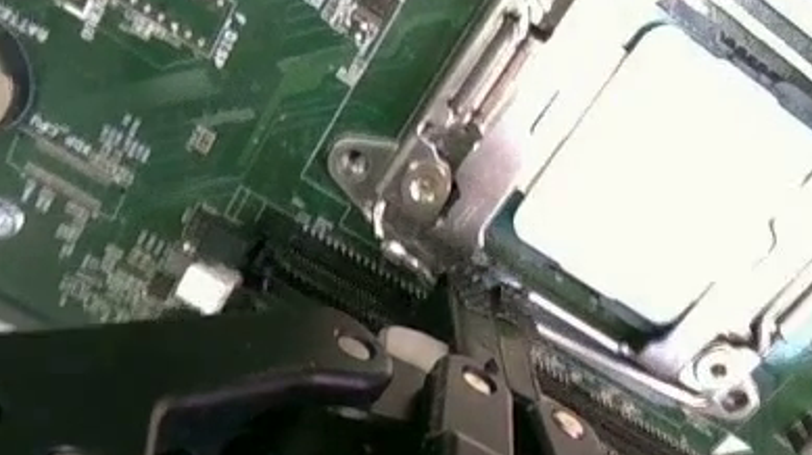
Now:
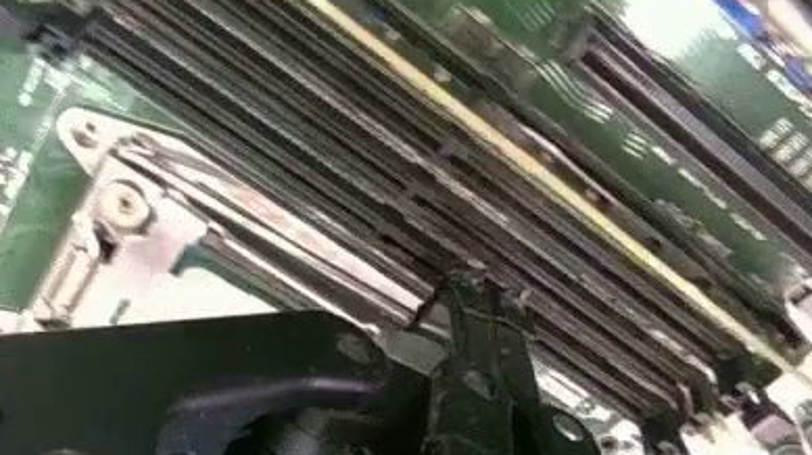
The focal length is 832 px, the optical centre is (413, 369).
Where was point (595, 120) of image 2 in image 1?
out of view
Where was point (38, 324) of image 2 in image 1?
[427, 144]
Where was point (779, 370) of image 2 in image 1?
out of view
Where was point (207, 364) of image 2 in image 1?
on the gripper
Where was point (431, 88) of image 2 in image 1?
out of view
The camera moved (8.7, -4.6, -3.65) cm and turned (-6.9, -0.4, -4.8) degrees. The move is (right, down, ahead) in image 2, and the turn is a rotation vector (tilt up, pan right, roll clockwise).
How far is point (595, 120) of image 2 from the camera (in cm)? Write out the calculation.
Match in image 1: out of view, so can't triangulate
Estimated depth ≈ 14.2 cm
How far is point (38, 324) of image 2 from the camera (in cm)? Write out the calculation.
Match in image 1: (427, 144)
Lens distortion: small
Corrected for the turn = (427, 144) rotated by (6.9, 0.4, 4.8) degrees = (457, 35)
Parallax in x = 457 - 38 = 419 px
Pixels from centre = 457 - 413 = 44 px
Depth = (focal length * move right - pixels from centre * move ahead) / parallax = (832 * 8.7 - 44 * (-3.65)) / 419 = (7238.4 - (-160.6)) / 419 = 7399 / 419 = 17.7 cm
